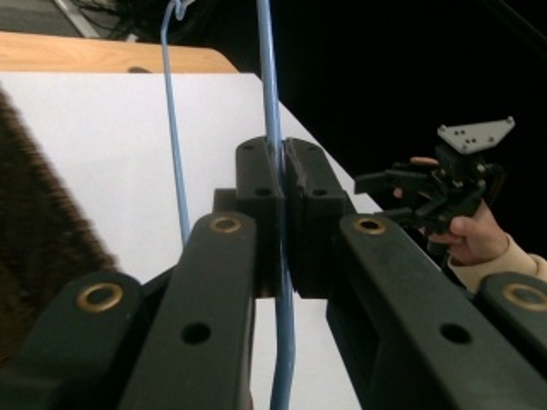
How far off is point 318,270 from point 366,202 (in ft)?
1.856

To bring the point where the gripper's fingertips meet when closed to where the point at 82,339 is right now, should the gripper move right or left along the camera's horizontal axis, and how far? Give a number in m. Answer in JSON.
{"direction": "left", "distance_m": 0.027}

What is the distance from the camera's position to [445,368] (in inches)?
1.90

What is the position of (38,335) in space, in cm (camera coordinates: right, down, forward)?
(-3.4, 1.9, 5.2)

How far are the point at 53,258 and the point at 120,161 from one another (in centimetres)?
19.8

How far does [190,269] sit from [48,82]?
1.396 feet

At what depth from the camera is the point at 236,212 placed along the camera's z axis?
0.281 ft

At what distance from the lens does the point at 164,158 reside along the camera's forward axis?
42.5cm

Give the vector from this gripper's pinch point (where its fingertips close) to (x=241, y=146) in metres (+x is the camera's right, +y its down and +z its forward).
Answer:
(-0.009, -0.014, 0.011)

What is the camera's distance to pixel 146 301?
0.066m

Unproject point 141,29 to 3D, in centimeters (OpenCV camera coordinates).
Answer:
(-68.3, -90.4, 187.0)

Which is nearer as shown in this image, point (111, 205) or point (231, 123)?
point (111, 205)

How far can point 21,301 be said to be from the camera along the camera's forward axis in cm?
24.4

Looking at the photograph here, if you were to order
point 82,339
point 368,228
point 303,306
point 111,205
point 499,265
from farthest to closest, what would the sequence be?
point 499,265
point 303,306
point 111,205
point 368,228
point 82,339

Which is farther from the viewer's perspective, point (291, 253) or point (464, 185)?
point (464, 185)

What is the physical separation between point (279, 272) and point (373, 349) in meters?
0.031

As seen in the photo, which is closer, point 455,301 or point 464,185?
point 455,301

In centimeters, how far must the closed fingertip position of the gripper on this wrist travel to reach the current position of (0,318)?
22.9

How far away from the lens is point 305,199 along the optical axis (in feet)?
0.287

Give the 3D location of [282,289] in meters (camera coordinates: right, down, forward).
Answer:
(0.002, 0.022, 0.099)

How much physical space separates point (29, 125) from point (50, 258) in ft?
0.666

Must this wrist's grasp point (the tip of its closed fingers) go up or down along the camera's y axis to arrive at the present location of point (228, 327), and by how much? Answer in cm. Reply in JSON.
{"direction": "down", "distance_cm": 2.2}

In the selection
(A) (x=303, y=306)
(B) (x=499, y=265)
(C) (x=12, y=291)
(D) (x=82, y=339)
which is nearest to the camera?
(D) (x=82, y=339)

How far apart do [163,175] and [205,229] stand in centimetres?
34.8

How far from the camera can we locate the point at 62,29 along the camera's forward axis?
5.028ft

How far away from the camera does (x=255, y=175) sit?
100mm

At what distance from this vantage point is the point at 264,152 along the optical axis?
11.3cm
